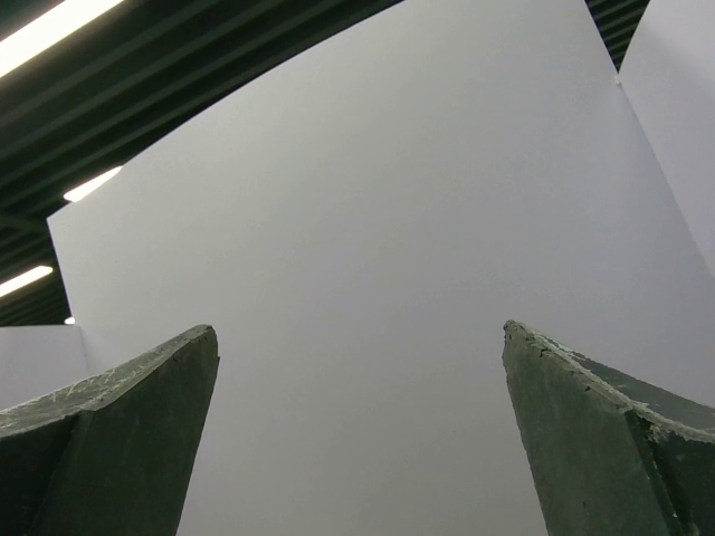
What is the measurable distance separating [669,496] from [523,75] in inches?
32.10

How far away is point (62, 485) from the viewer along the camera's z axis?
75 mm

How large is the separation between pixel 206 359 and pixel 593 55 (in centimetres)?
81.1

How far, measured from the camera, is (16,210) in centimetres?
254.4

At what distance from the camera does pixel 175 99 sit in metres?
2.205

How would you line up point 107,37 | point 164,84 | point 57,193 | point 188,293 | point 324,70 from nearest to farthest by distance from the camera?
point 324,70
point 188,293
point 107,37
point 164,84
point 57,193

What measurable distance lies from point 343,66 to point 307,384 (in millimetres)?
579

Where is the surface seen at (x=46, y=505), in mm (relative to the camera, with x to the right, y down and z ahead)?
(-47, 36, 72)

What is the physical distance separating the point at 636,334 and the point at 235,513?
770 mm

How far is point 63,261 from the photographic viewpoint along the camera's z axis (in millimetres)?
1112

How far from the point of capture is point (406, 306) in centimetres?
81.9

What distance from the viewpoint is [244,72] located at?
2.113 meters

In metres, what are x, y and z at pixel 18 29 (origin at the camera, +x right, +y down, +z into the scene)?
(-1.091, -0.767, 1.561)

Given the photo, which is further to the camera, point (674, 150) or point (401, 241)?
point (401, 241)

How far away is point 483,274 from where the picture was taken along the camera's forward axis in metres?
0.780

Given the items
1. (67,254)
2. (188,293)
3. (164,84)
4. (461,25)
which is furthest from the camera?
(164,84)

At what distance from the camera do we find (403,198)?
2.724ft

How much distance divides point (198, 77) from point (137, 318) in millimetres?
1394

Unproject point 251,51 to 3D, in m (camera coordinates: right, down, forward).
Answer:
(-0.449, -0.918, 2.070)

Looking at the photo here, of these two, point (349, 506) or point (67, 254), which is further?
point (67, 254)

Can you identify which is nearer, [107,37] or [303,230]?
[303,230]

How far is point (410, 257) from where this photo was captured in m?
0.821

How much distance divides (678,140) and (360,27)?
21.60 inches
